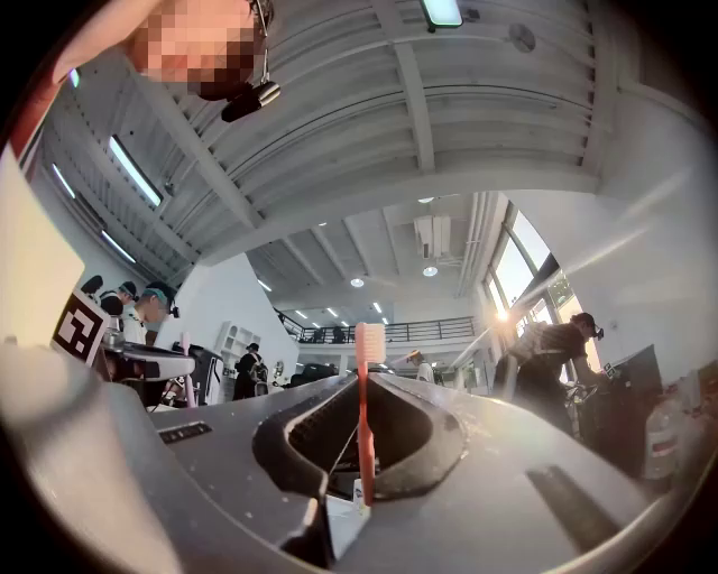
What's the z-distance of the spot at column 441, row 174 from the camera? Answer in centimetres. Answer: 117.2 cm
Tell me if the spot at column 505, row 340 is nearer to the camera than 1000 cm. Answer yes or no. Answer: Yes
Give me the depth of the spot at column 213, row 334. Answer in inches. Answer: 112.6 in
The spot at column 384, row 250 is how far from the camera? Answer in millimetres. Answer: 7021 mm
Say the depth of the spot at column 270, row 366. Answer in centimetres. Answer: 421.5 cm
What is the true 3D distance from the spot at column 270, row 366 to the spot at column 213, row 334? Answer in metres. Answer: 1.907 m
